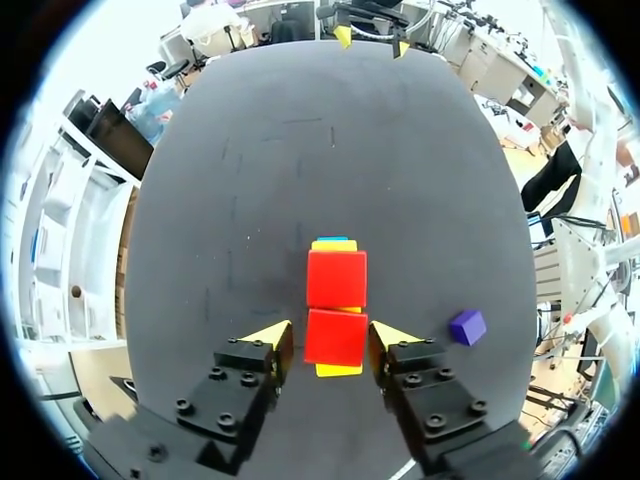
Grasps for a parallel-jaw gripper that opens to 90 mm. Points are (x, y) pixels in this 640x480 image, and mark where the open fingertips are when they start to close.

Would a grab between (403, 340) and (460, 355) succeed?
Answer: No

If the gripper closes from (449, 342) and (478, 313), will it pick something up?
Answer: Yes

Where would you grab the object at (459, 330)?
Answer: [[437, 319], [484, 337]]

